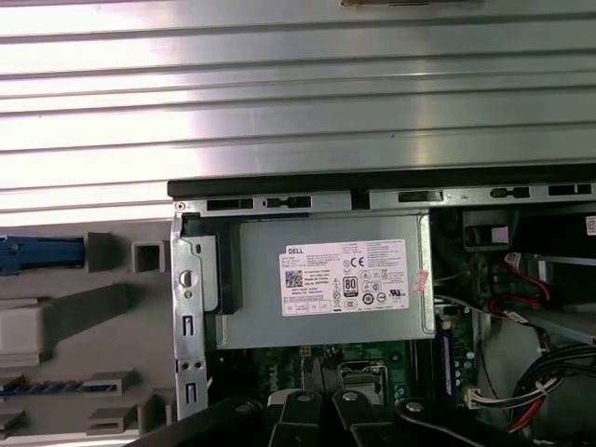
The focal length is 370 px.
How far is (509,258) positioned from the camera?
1.021 feet

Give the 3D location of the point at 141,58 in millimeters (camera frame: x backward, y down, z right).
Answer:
(-381, -177, -164)

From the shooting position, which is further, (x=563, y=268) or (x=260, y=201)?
(x=563, y=268)

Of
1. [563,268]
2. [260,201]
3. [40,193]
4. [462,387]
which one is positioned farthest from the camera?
[40,193]

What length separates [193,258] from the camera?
0.208 meters

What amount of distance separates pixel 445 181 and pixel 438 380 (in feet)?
0.739

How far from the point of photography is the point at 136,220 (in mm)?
376

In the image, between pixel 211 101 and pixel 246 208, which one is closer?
pixel 246 208

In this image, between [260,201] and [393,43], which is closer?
[260,201]

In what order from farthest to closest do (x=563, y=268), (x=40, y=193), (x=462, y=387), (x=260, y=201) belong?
(x=40, y=193)
(x=462, y=387)
(x=563, y=268)
(x=260, y=201)

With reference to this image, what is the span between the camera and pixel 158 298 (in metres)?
0.370

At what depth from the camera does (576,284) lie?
0.945 feet

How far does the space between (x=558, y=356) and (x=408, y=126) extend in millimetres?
252

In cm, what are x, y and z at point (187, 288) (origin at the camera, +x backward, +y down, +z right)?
(-20.7, 3.4, -6.2)

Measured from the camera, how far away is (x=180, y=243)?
0.683ft

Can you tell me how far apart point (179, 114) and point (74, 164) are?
119 millimetres

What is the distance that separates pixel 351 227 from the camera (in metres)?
0.223

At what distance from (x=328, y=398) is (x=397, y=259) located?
115 millimetres

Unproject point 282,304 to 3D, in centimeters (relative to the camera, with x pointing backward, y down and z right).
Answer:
(-22.1, 4.6, -0.9)

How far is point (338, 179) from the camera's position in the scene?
21.2 cm

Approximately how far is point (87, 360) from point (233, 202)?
271 millimetres

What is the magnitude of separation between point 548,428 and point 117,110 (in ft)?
1.791

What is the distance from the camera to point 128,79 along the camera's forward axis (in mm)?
380
